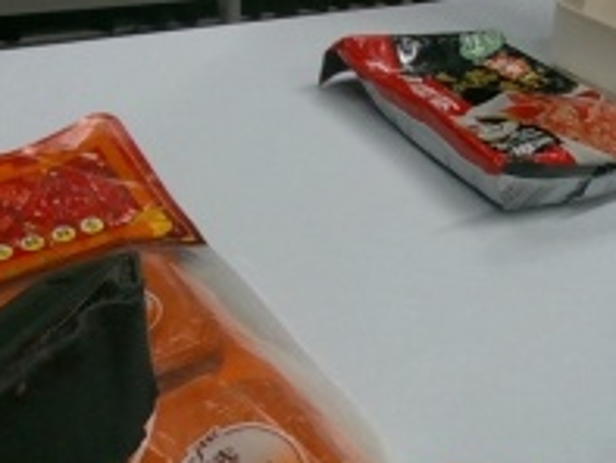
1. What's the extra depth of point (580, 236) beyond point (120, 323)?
Point (580, 236) is farther from the camera than point (120, 323) by 23.9 cm.
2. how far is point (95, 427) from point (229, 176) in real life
Measured point to point, point (229, 176) and point (95, 427) are 27.6 cm apart.
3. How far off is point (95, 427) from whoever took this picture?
Point (95, 427) lies at roughly 7.7 cm from the camera.
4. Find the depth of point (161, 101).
The camera is separated from point (161, 101) by 42.0 cm.
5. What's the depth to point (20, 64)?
The distance from the camera to point (20, 64) is 45.1 cm.
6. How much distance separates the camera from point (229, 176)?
Point (229, 176) is at a depth of 34.9 cm.
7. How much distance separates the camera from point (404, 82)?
The distance from the camera to point (404, 82) comes out to 39.8 cm.
